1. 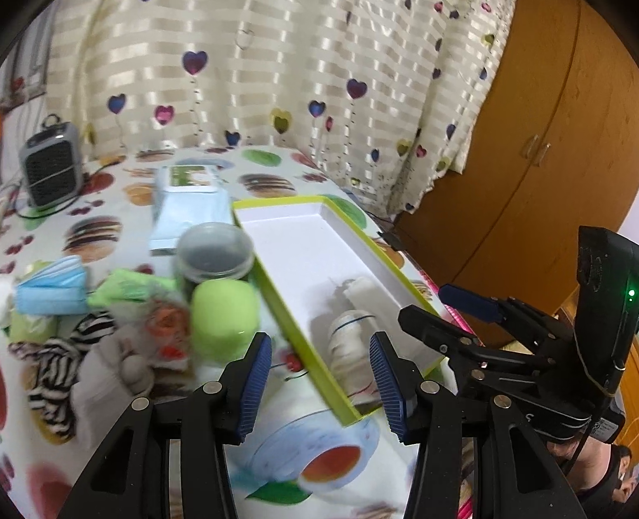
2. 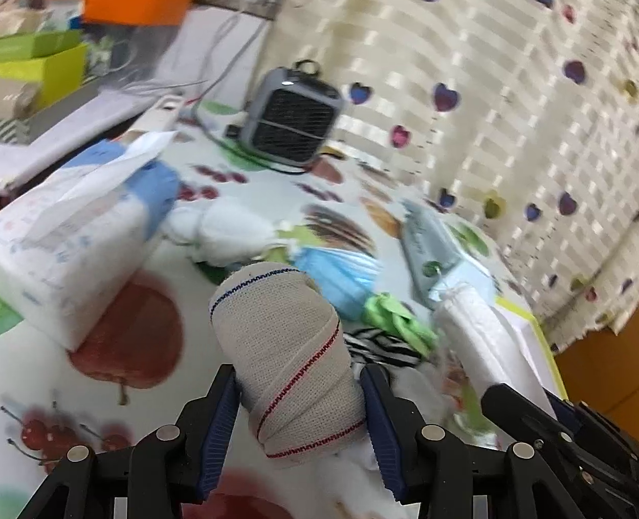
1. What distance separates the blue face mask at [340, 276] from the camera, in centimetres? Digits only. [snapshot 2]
23.7
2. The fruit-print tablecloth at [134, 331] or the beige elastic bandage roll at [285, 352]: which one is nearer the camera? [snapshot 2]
beige elastic bandage roll
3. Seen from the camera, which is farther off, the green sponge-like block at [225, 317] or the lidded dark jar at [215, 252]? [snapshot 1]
lidded dark jar
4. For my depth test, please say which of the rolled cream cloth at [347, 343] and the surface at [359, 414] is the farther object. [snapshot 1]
rolled cream cloth at [347, 343]
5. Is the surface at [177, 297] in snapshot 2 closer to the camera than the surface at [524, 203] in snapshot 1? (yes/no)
yes
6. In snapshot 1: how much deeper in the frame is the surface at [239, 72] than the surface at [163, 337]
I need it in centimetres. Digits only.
28.3
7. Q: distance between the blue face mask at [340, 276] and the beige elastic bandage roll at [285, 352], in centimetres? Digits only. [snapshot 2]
14.0
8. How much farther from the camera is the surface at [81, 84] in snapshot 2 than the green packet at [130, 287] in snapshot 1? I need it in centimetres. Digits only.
16.8
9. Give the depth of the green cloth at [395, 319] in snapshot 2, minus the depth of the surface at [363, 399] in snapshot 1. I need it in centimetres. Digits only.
9.6
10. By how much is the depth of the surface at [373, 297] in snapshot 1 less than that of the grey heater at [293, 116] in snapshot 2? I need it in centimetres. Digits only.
9.3
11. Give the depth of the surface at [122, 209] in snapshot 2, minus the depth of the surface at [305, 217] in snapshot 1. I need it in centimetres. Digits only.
-22.1
